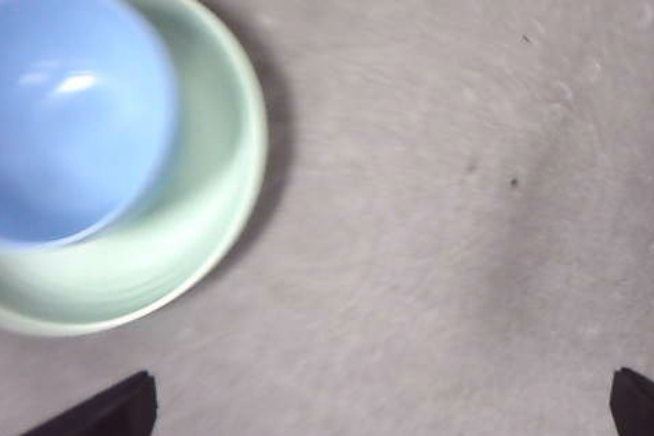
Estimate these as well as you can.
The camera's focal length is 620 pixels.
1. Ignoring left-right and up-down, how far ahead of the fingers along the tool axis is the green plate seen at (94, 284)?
0.200m
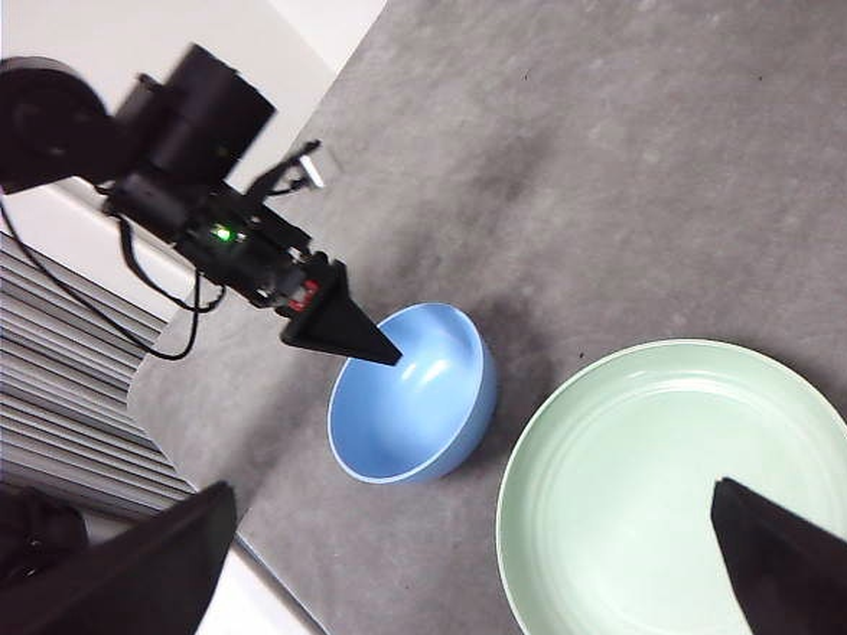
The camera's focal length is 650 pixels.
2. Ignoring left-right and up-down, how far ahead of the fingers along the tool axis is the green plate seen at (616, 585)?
0.184m
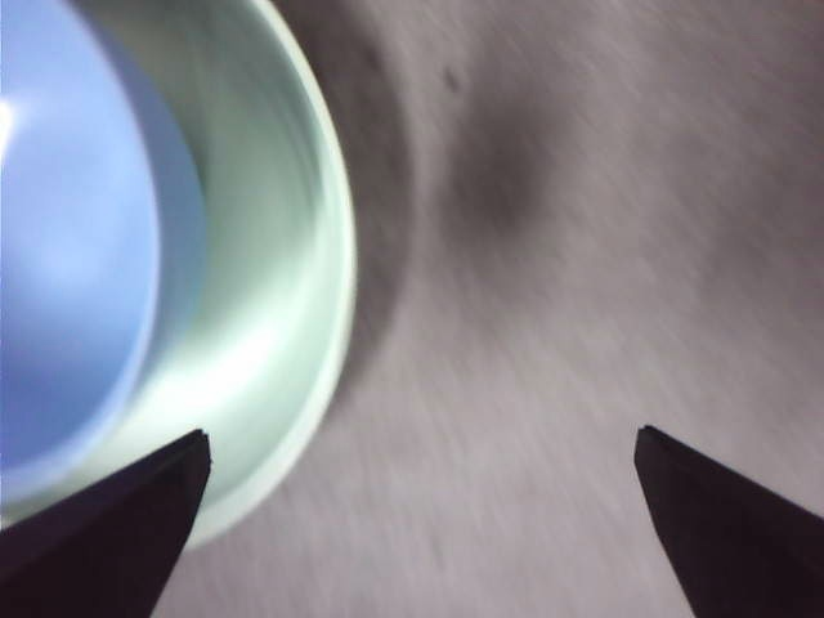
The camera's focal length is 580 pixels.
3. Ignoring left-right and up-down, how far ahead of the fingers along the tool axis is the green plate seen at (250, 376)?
0.073m
